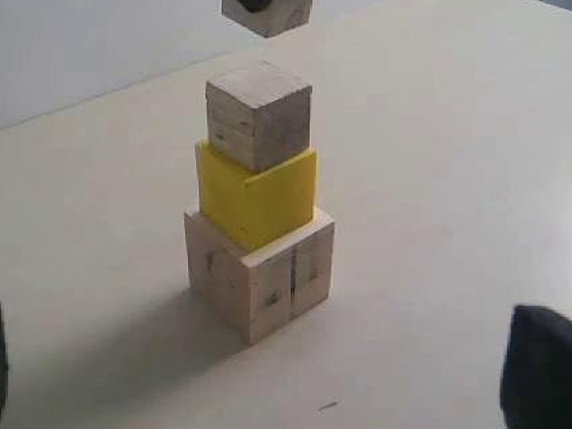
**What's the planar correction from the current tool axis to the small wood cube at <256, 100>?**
Left: 0.001 m, down: 0.030 m

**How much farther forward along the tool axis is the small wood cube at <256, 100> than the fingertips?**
0.295 m

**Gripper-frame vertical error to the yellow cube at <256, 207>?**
Down: 0.102 m

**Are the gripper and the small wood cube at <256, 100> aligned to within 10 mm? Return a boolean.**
False

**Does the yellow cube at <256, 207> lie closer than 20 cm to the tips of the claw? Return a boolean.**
False

